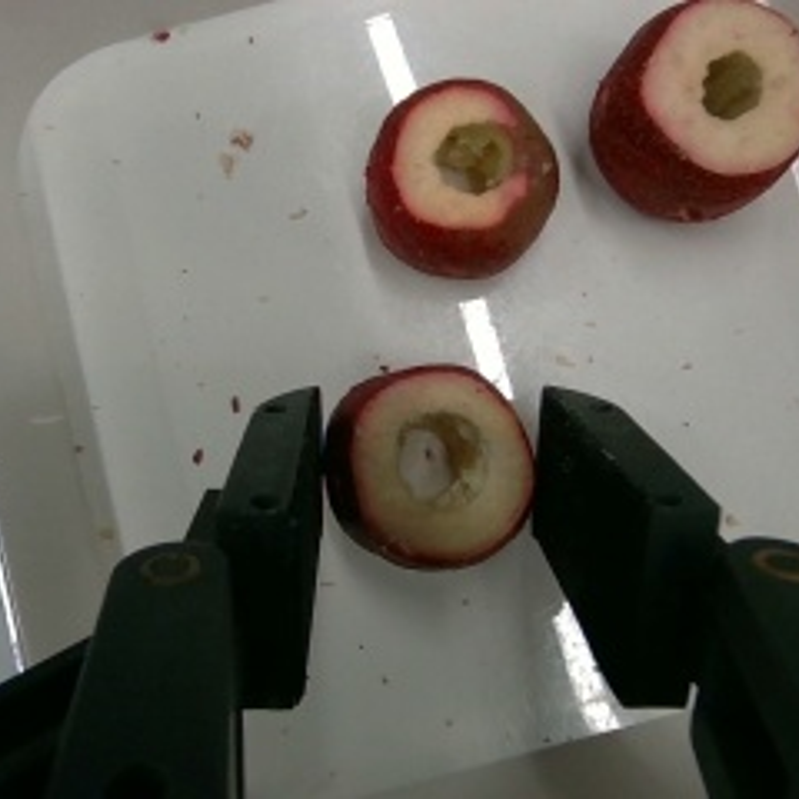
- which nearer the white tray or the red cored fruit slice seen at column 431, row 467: the red cored fruit slice
